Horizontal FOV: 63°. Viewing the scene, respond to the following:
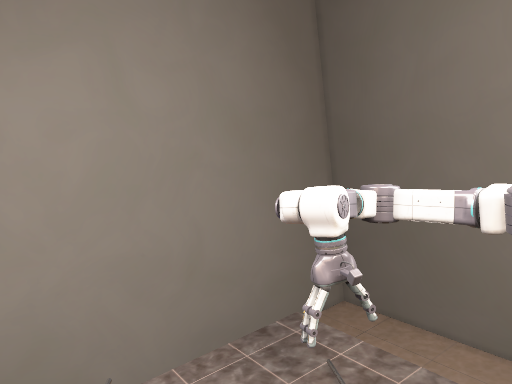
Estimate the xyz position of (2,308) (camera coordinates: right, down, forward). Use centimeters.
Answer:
(-109.2, 50.2, 179.9)

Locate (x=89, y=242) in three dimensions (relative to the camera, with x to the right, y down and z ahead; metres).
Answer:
(-0.793, 0.240, 1.990)

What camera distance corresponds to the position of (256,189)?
99.53 inches

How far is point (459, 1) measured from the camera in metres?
1.974

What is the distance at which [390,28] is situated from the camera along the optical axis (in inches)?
90.49

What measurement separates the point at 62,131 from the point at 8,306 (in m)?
0.800

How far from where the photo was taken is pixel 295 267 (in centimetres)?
274.2

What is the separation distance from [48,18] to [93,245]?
40.98 inches

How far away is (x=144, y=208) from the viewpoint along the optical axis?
213.5cm

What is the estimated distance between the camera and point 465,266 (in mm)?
2206

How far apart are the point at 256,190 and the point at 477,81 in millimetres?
1288

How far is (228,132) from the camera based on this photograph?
239.3 cm

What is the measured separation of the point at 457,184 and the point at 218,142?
1.290 meters

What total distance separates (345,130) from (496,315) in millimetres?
1343

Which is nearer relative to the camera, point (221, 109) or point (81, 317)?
point (81, 317)

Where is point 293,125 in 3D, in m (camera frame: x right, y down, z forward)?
(0.239, -0.424, 2.665)

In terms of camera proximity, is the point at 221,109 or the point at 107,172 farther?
the point at 221,109

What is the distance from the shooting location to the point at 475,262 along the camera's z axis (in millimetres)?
2156

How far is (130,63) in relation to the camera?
205.3 cm

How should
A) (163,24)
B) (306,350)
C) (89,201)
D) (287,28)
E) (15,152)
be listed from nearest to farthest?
(306,350) < (15,152) < (89,201) < (163,24) < (287,28)

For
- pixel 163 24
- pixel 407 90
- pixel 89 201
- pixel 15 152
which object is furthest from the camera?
pixel 407 90

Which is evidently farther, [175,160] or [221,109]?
[221,109]

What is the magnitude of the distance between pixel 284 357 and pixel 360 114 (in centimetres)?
189.8
